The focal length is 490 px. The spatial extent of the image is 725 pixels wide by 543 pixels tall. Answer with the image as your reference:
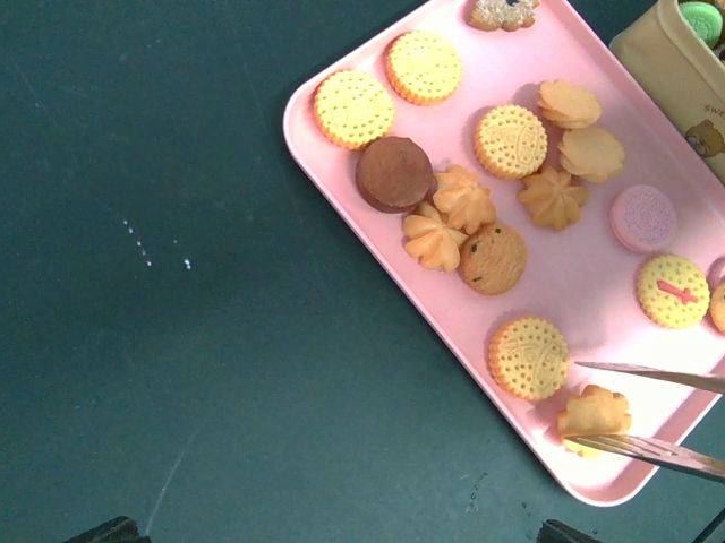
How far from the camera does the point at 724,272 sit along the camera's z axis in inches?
13.01

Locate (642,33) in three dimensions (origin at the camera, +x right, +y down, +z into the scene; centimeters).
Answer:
(18.0, -15.3, 32.5)

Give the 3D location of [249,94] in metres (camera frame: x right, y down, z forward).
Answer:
(-0.068, -0.106, 0.292)

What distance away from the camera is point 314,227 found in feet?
0.94

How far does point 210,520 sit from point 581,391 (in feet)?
0.71

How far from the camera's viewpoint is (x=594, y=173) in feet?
1.02

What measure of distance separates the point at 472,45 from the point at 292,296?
0.20 meters

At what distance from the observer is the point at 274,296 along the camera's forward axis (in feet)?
0.90

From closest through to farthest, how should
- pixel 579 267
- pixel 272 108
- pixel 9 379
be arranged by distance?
pixel 9 379 → pixel 272 108 → pixel 579 267

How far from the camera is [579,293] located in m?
0.31

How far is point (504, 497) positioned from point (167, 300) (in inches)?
8.62

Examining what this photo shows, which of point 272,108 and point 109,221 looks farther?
point 272,108

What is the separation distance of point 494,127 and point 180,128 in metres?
0.19

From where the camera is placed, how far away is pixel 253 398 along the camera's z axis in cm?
26.3

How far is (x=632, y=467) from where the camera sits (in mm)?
296

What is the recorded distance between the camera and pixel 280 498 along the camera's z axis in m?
0.26

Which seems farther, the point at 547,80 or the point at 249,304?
the point at 547,80

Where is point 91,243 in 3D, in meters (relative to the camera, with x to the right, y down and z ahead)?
(-0.147, -0.015, 0.259)

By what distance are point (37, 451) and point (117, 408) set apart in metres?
0.04

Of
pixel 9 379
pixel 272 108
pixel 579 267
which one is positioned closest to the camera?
pixel 9 379

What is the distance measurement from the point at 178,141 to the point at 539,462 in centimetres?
28.0

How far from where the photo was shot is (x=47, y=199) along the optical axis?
0.26 metres

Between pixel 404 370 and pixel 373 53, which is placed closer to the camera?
pixel 404 370
